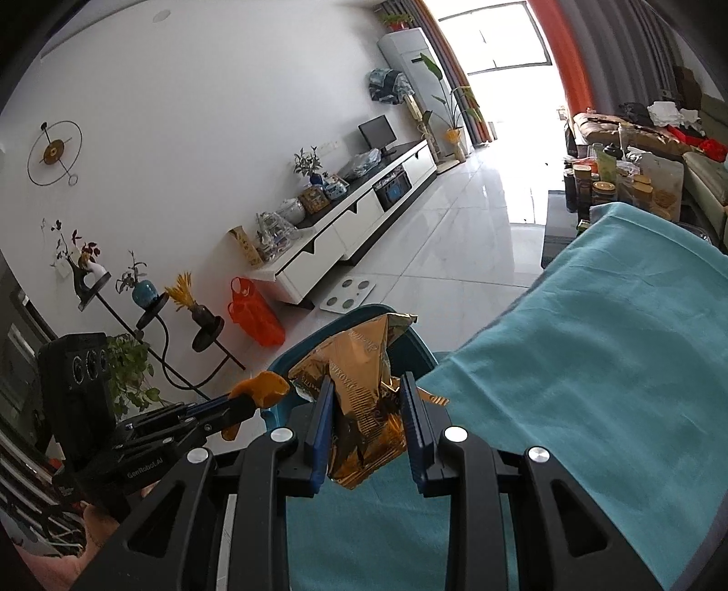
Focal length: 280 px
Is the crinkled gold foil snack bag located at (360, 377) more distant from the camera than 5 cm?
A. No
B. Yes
B. Yes
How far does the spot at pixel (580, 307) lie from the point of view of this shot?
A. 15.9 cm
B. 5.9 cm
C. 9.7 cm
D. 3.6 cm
A. 15.9 cm
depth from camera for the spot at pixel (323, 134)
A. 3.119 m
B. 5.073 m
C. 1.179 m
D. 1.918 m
D. 1.918 m
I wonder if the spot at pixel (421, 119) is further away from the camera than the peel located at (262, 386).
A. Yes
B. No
A. Yes
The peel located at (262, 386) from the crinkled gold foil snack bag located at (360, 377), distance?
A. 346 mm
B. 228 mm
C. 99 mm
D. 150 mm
C. 99 mm
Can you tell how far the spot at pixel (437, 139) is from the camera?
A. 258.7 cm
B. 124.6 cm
A. 258.7 cm
